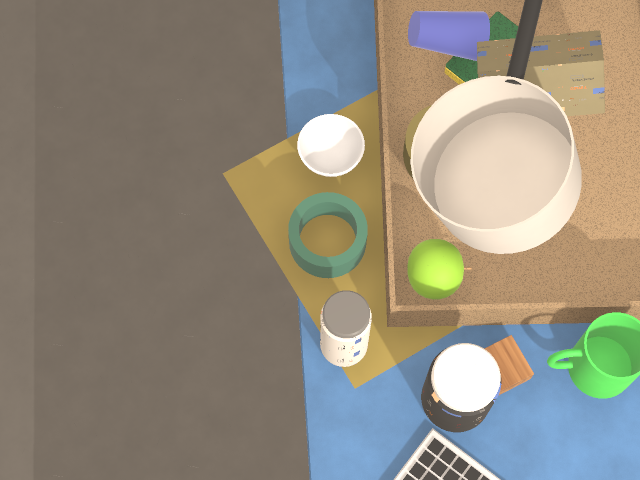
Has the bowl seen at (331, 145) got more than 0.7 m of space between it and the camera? yes
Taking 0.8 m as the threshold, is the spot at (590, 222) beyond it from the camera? yes
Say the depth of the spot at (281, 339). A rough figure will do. 2.3 m
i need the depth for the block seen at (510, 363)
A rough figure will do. 1.6 m
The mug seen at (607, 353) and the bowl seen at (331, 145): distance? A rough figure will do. 0.5 m
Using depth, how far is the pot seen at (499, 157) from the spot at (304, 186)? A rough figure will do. 0.3 m
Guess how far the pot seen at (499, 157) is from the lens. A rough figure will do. 1.7 m
